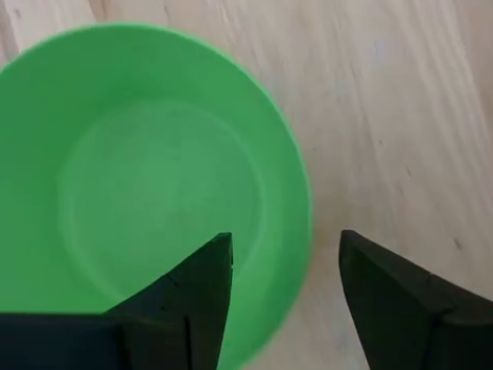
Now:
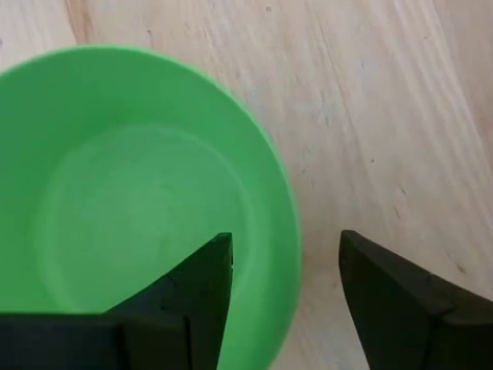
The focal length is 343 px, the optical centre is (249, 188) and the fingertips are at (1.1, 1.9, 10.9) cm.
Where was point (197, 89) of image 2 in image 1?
[215, 67]
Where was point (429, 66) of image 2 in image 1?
[441, 50]
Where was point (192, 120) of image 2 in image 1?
[209, 97]
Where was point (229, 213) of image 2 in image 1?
[243, 194]
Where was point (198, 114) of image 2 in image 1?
[215, 91]
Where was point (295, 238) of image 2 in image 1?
[306, 221]
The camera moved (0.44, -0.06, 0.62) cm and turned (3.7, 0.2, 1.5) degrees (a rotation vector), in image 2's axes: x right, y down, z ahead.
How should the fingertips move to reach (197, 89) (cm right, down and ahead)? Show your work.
Same point in image 1: (215, 67)
Lens distortion: small
Without the rotation = (215, 67) rotated by (-3.7, -0.2, -1.5) degrees = (212, 92)
Parallax in x = 212 - 197 = 15 px
Pixels from centre = 212 - 249 = -37 px
Depth = (focal length * move right - pixels from centre * move ahead) / parallax = (343 * 0.44 - (-37) * 0.62) / 15 = (150.92 - (-22.94)) / 15 = 173.86 / 15 = 11.6 cm
Right of the camera = (x - centre x) * depth / focal length = (197 - 249) * 11.6 / 343 = -1.8 cm
Down from the camera = (y - centre y) * depth / focal length = (89 - 188) * 11.6 / 343 = -3.3 cm
Offset = (right, down, depth) - fingertips = (-1.8, -3.3, 11.6) - (1.1, 1.9, 10.9) = (-2.9, -5.2, 0.7) cm
Between the fingers? no
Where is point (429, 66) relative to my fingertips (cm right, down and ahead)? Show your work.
Same point in image 1: (441, 50)
Lens distortion: small
Without the rotation = (441, 50) rotated by (-3.7, -0.2, -1.5) degrees = (432, 71)
Parallax in y = 71 - 66 = 5 px, too small to triangulate
Estimated depth ≈ 13.2 cm
Right of the camera = (x - centre x) * depth / focal length = (429 - 249) * 13.2 / 343 = 6.9 cm
Down from the camera = (y - centre y) * depth / focal length = (66 - 188) * 13.2 / 343 = -4.7 cm
Offset = (right, down, depth) - fingertips = (6.9, -4.7, 13.2) - (1.1, 1.9, 10.9) = (5.8, -6.6, 2.3) cm
Between the fingers? no
